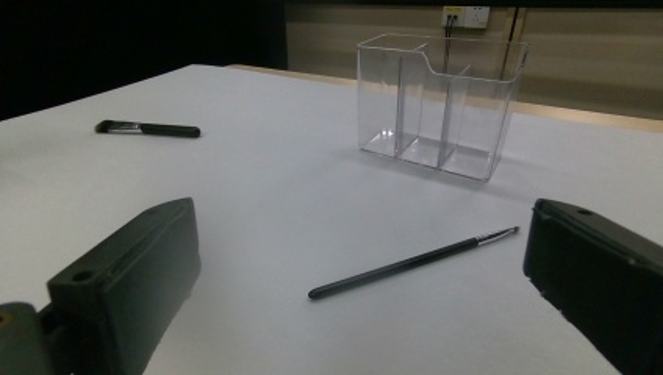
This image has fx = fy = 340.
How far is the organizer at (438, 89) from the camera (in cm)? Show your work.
True span ≈ 12.7 cm
Edge pixels: (358, 101), (510, 112)
Span in pixels = sqrt((510 - 358)^2 + (112 - 101)^2) = 152 px
Distance = focal length * true span / span in pixels = 340 * 12.7 / 152 = 28.4 cm
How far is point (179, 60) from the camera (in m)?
1.085
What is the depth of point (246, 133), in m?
0.390
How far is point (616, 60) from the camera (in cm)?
116.0
